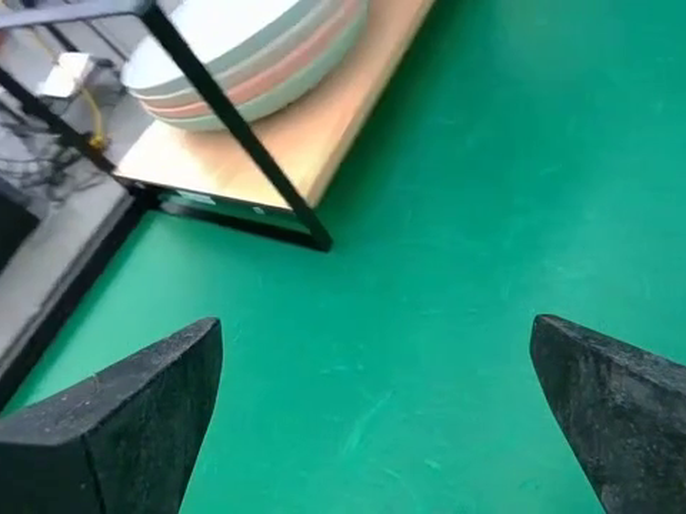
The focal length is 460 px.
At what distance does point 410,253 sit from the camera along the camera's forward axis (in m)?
0.284

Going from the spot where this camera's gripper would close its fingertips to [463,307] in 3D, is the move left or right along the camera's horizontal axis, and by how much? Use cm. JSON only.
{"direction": "right", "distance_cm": 5.7}

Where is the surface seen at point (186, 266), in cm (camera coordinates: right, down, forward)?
(-12.0, 0.7, 35.3)

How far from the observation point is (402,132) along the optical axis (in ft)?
1.130

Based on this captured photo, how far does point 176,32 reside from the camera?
0.183 metres

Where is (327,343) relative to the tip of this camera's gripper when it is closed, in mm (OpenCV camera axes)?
(-17, 31, 162)

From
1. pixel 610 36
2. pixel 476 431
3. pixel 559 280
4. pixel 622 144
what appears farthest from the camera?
pixel 610 36

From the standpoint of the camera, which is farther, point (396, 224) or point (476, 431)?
point (396, 224)

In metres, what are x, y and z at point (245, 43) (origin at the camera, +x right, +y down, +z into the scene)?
(-0.056, -0.123, 0.266)

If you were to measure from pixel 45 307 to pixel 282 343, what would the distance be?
21.6cm

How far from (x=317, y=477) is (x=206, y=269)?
0.577 ft

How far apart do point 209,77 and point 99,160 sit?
8.47 inches

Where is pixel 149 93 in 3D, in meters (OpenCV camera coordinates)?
(-0.127, -0.107, 0.301)

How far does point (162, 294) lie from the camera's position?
345 millimetres

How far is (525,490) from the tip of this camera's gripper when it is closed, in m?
0.137

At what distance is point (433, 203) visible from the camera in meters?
0.298

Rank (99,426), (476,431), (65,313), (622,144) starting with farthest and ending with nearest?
(65,313), (622,144), (476,431), (99,426)

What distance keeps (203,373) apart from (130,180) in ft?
1.063

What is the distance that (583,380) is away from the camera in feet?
0.287

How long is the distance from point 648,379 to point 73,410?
0.086 m

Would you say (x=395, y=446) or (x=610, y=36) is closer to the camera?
(x=395, y=446)

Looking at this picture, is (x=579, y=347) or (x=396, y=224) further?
(x=396, y=224)

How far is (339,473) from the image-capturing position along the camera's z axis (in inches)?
9.01

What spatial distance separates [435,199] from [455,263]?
52mm

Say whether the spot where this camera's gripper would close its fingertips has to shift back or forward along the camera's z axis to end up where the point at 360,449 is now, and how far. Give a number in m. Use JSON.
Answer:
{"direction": "forward", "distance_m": 0.122}

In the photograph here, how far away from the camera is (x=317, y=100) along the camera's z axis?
12.66 inches

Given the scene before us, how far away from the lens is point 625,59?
304 millimetres
